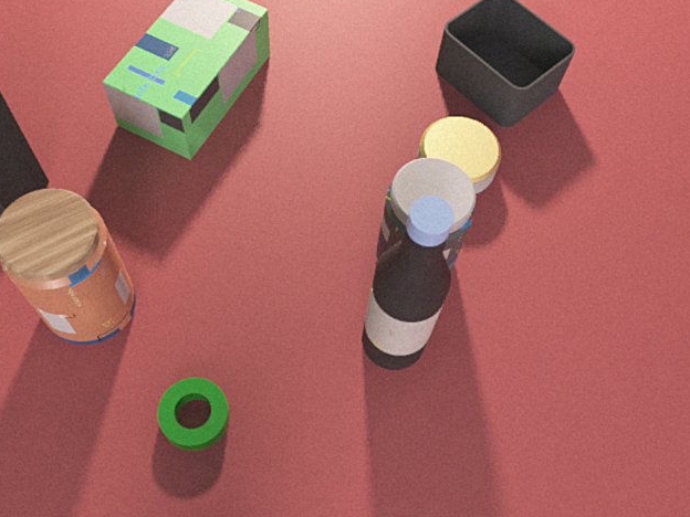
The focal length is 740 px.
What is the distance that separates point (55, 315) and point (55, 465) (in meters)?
0.13

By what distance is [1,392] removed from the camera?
0.66 meters

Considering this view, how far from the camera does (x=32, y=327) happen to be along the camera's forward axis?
68.7 centimetres

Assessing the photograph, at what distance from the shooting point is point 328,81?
84.1 centimetres

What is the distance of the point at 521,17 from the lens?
83.5 cm

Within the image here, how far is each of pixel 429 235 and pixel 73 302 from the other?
299mm

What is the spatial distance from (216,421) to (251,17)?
424mm

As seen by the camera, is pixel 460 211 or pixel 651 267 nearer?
pixel 460 211

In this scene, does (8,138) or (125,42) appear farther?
(125,42)

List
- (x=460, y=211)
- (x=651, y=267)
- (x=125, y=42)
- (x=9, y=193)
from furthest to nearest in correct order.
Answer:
(x=125, y=42), (x=651, y=267), (x=9, y=193), (x=460, y=211)

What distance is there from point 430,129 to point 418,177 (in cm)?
15.1

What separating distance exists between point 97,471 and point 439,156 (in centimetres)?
43.9

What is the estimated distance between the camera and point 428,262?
525 millimetres

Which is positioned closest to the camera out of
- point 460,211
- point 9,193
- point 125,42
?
point 460,211

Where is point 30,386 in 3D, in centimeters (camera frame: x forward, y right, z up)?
(66.1, -28.1, -11.4)

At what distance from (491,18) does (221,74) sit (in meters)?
0.33

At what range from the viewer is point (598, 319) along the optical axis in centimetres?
72.2

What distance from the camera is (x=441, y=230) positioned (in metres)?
0.49

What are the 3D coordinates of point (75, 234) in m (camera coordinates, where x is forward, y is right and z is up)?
(0.570, -0.207, 0.018)

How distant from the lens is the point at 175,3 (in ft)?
2.59

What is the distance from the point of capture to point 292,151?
79.4 cm

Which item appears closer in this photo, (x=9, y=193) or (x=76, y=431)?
(x=76, y=431)

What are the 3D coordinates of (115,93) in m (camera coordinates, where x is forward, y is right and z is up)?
(0.741, -0.230, 0.165)
